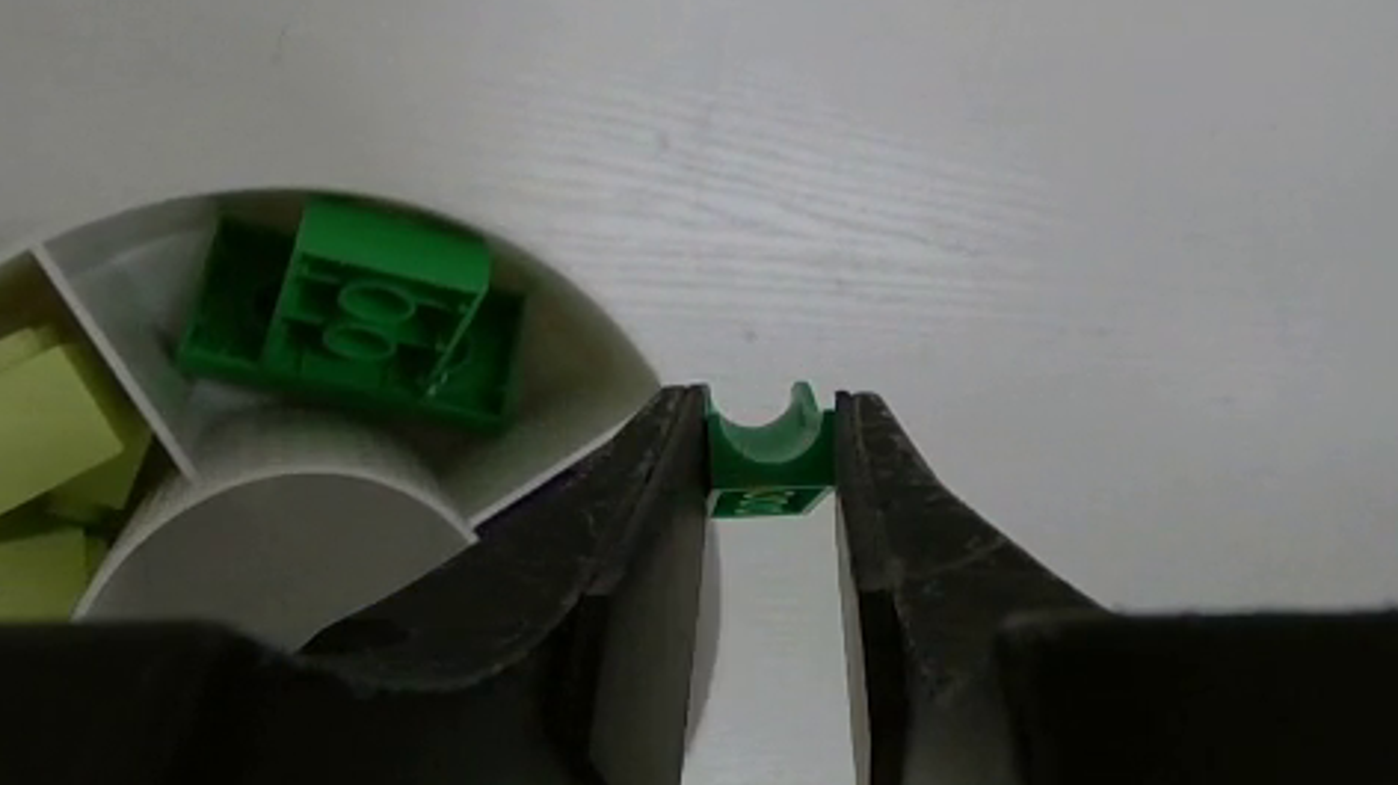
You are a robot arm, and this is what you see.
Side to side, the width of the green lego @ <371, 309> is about 0.061 metres.
